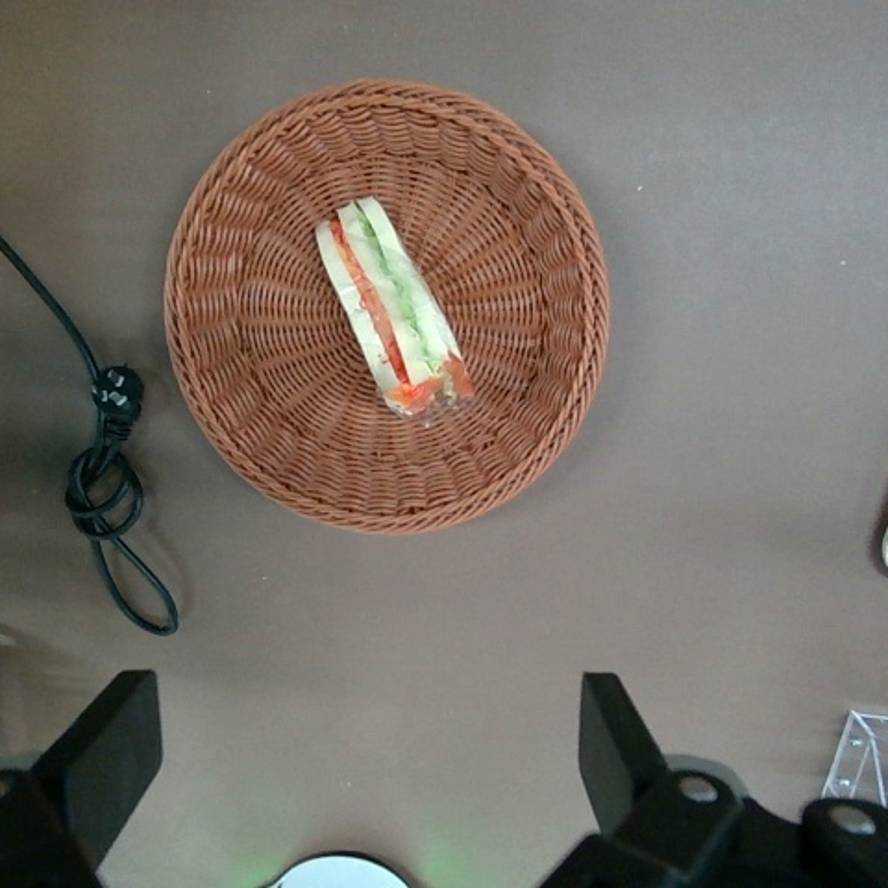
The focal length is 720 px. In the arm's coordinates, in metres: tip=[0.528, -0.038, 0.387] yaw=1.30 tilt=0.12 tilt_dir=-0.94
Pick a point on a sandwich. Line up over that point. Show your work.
Sandwich: pixel (393, 309)
Where the gripper would land: (446, 390)
Gap right in the image ~ -0.028 m
Gap up in the image ~ 0.066 m
Image right, in the arm's axes = (cos(yaw), sin(yaw)) = (cos(1.30), sin(1.30)) = (0.267, 0.964)
Image up, in the arm's axes = (-sin(yaw), cos(yaw)) = (-0.964, 0.267)
Move = gap right * image right + gap up * image up = -0.028 * (0.267, 0.964) + 0.066 * (-0.964, 0.267) = (-0.071, -0.009) m
Goal = tip + move = (0.528, -0.038) + (-0.071, -0.009) = (0.457, -0.047) m
Length of the move = sqrt((-0.071)**2 + (-0.009)**2) = 0.072 m
Lined up before moving (within 0.02 m)? 0.072 >= 0.02, so no
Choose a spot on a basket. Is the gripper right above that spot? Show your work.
Basket: pixel (230, 409)
Where the gripper would land: (446, 390)
Gap right in the image ~ -0.153 m
Gap up in the image ~ -0.006 m
Image right, in the arm's axes = (cos(yaw), sin(yaw)) = (cos(1.30), sin(1.30)) = (0.267, 0.964)
Image up, in the arm's axes = (-sin(yaw), cos(yaw)) = (-0.964, 0.267)
Move = gap right * image right + gap up * image up = -0.153 * (0.267, 0.964) + (-0.006) * (-0.964, 0.267) = (-0.035, -0.149) m
Goal = tip + move = (0.528, -0.038) + (-0.035, -0.149) = (0.493, -0.187) m
Length of the move = sqrt((-0.035)**2 + (-0.149)**2) = 0.153 m
Lined up (within 0.02 m)? 0.153 >= 0.02, so no
